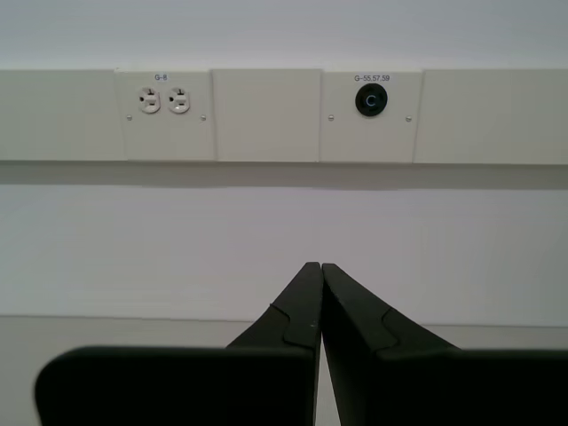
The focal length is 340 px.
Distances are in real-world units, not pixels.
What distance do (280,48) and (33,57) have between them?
12.88 inches

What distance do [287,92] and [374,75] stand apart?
0.109 metres

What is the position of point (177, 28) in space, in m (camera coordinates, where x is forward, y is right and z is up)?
(0.441, -0.143, 0.239)

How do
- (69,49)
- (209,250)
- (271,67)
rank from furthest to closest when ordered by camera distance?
(209,250)
(69,49)
(271,67)

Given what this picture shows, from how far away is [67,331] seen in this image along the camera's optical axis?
58.4cm

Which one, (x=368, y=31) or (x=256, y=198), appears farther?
(x=256, y=198)

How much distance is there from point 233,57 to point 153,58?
0.105 metres

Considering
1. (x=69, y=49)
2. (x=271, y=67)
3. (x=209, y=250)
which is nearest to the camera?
(x=271, y=67)

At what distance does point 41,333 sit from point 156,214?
0.292 meters

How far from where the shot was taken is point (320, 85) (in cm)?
42.7

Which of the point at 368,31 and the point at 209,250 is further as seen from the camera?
the point at 209,250

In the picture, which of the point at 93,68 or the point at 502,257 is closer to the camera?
the point at 93,68

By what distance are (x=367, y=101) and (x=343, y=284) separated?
1.272ft

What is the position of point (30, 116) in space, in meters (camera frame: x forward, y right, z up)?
(0.445, -0.335, 0.127)

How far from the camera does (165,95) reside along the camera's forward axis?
1.421 ft

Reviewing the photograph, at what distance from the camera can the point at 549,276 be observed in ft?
1.902

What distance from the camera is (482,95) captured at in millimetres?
430

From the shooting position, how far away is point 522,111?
43.8 centimetres

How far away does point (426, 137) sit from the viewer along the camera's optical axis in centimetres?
45.1

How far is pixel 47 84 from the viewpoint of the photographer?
42.9cm

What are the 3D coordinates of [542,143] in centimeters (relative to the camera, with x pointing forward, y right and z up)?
(45.3, 33.2, 9.5)

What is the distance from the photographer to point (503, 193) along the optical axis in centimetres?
52.9

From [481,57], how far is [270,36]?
27.5 cm
